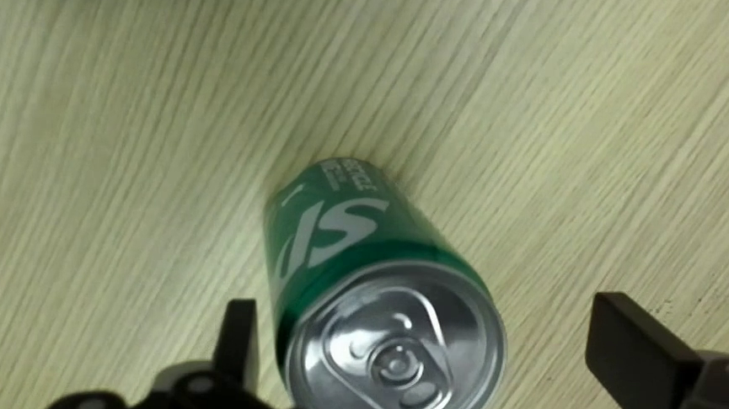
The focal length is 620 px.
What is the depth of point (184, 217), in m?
0.238
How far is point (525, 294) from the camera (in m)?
0.262
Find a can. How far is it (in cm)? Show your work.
Pixel: (390, 328)
Endpoints: (286, 387), (444, 240)
Size in the image = sqrt((444 - 286)**2 + (387 - 240)**2) = 216 px
Real size ~ 5.2 cm
Distance = focal length * real size / size in the image = 620 * 5.2 / 216 = 14.9 cm
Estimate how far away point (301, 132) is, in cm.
23.0
